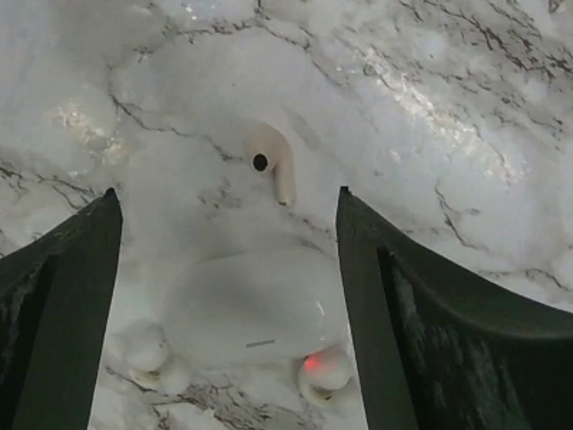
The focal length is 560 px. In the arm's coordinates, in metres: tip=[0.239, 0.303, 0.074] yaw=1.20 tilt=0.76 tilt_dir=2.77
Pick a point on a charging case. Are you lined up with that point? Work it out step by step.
Charging case: pixel (254, 307)
Where the gripper would land if lowered straight down: (234, 170)
Offset right in the image ≈ 0.007 m
Offset up in the image ≈ -0.054 m
Image right, in the arm's axes = (cos(yaw), sin(yaw)) = (cos(1.20), sin(1.20)) = (0.362, 0.932)
Image up, in the arm's axes = (-sin(yaw), cos(yaw)) = (-0.932, 0.362)
Move = offset right × image right + offset up × image up = 0.007 × (0.362, 0.932) + (-0.054) × (-0.932, 0.362) = (0.053, -0.013) m
New position = tip + move = (0.239, 0.303) + (0.053, -0.013) = (0.292, 0.290) m
Length of the move = √(0.053² + (-0.013)²) = 0.055 m
Lined up (within 0.02 m)? 0.055 ≥ 0.02, so no
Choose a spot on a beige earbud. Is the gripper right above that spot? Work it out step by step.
Beige earbud: pixel (267, 145)
Where the gripper would land if lowered straight down: (234, 170)
Offset right in the image ≈ 0.013 m
Offset up in the image ≈ 0.009 m
Image right, in the arm's axes = (cos(yaw), sin(yaw)) = (cos(1.20), sin(1.20)) = (0.362, 0.932)
Image up, in the arm's axes = (-sin(yaw), cos(yaw)) = (-0.932, 0.362)
Move = offset right × image right + offset up × image up = 0.013 × (0.362, 0.932) + 0.009 × (-0.932, 0.362) = (-0.004, 0.015) m
New position = tip + move = (0.239, 0.303) + (-0.004, 0.015) = (0.235, 0.318) m
Length of the move = √((-0.004)² + 0.015²) = 0.016 m
Lined up (within 0.02 m)? 0.016 < 0.02, so yes
